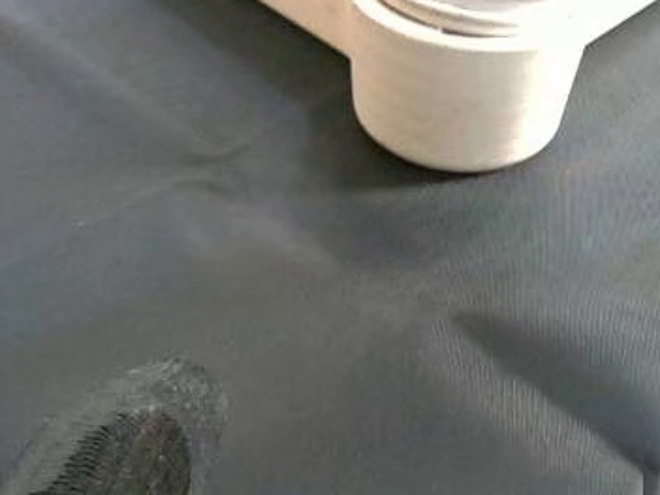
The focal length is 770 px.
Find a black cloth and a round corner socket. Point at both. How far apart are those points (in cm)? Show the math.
Black cloth: at (87, 168), depth ≈ 19.2 cm
Round corner socket: at (454, 102), depth ≈ 17.4 cm
Gap in the image plane ≈ 9.2 cm
Depth gap = 19.2 − 17.4 = 1.8 cm
Total distance = √(gap in the image plane² + depth gap²) = √(9.2² + 1.8²) = 9.4 cm
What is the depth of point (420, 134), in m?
0.18
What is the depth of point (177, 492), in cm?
8.5
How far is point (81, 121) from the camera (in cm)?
20.4
